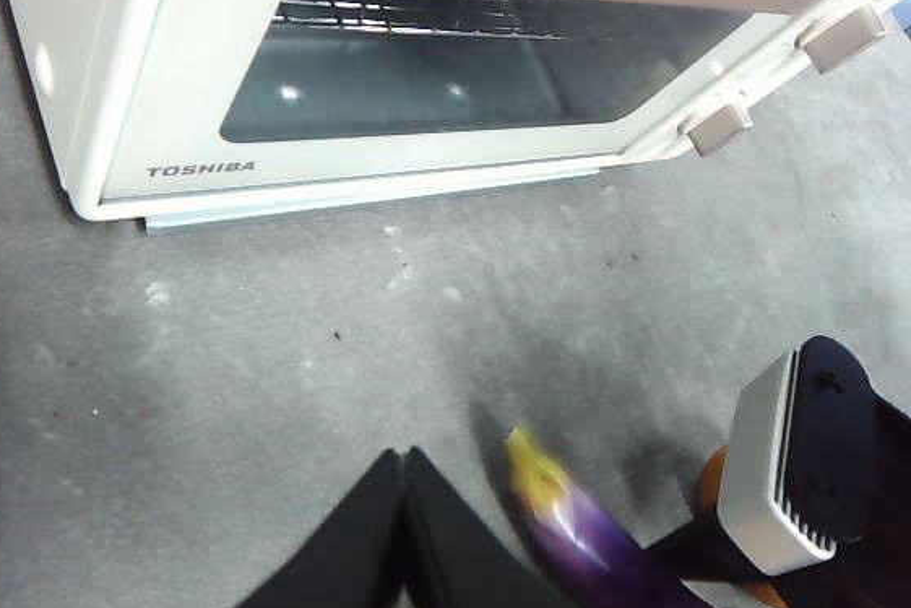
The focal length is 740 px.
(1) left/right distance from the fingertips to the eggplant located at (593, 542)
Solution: right by 80 mm
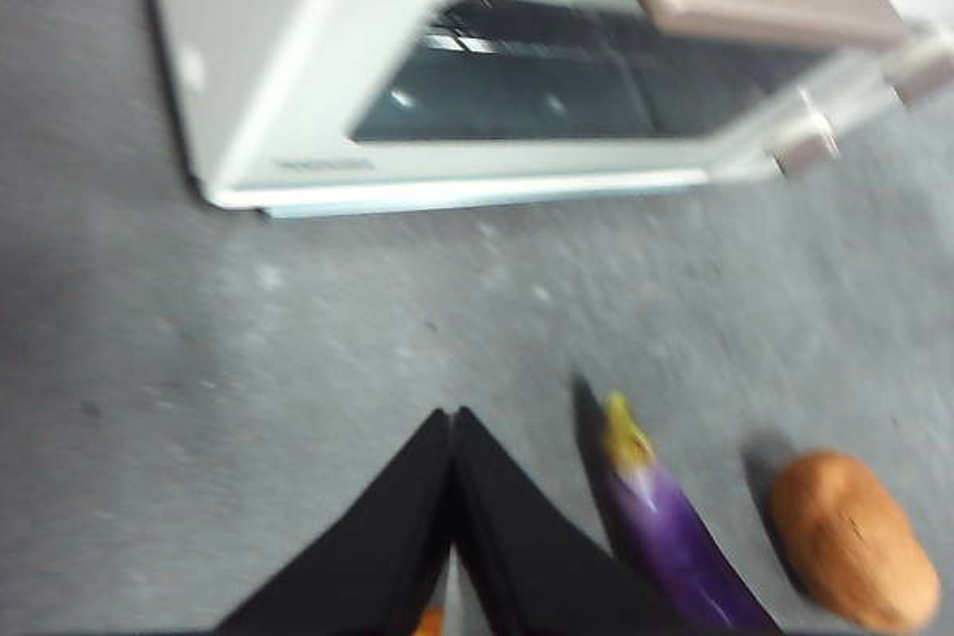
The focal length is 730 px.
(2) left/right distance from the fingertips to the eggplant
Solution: right by 98 mm
